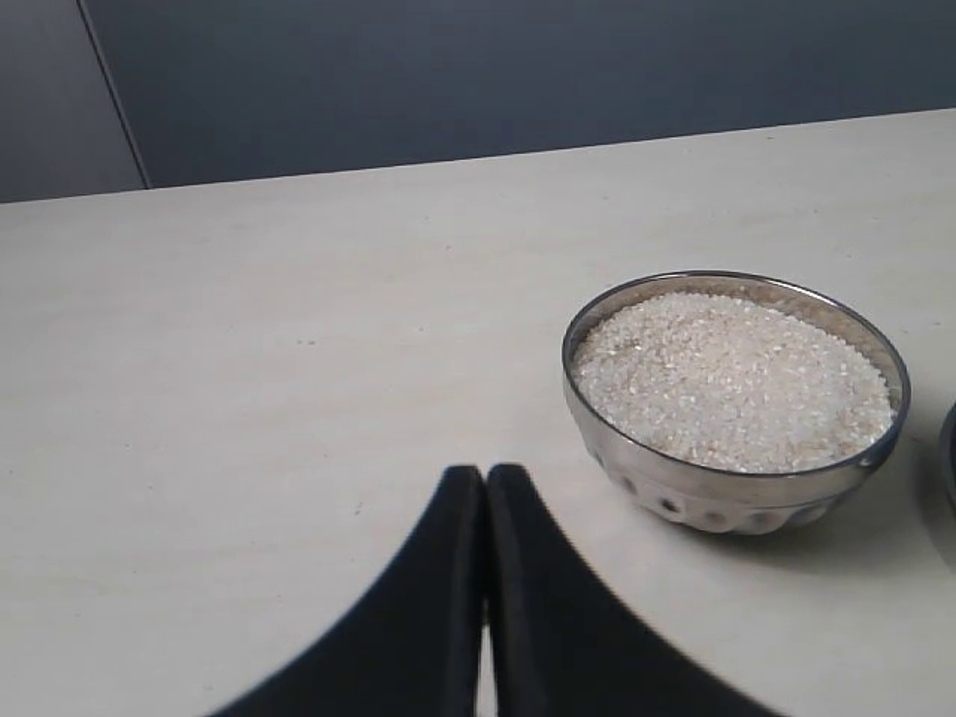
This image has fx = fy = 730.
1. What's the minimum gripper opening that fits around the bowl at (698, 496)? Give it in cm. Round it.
13
